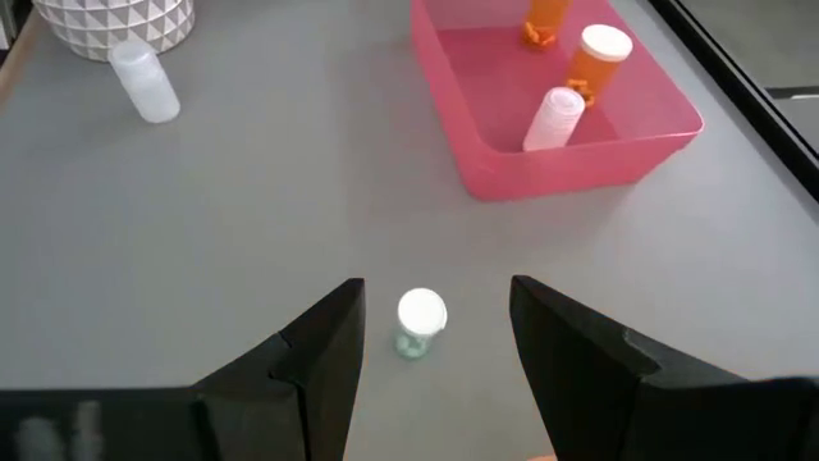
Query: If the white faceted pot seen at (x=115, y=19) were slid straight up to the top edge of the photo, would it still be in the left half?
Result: yes
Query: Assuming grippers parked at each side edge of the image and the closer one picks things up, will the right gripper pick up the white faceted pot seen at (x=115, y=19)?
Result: no
